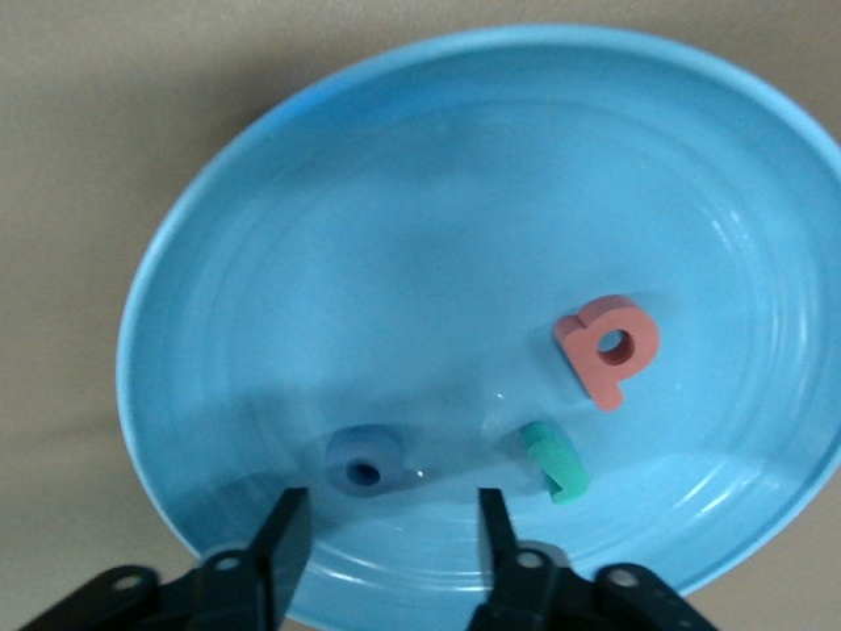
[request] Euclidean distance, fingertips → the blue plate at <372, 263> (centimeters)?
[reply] 8.4
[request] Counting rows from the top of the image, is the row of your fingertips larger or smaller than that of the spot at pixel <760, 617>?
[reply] smaller
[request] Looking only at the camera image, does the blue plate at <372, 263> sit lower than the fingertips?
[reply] no
